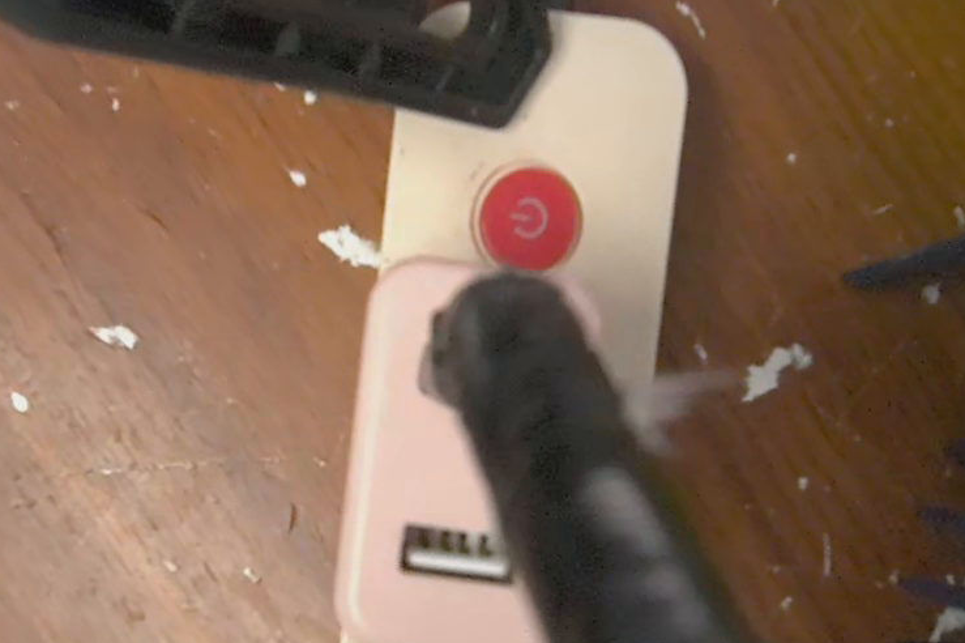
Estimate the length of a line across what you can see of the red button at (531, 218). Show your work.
Real span ≈ 1.9 cm
Opposite edges: (474, 218), (583, 218)
Apparent span = 583 − 474 = 109 px
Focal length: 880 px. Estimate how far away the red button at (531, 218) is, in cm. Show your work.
Depth = focal length × real span ÷ apparent span = 880 × 1.9 ÷ 109 = 15.3 cm
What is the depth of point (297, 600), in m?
0.174
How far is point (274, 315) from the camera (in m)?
0.171
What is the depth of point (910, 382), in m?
0.162
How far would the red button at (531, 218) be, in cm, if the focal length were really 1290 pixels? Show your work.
Depth = focal length × real span ÷ apparent span = 1290 × 1.9 ÷ 109 = 22.5 cm
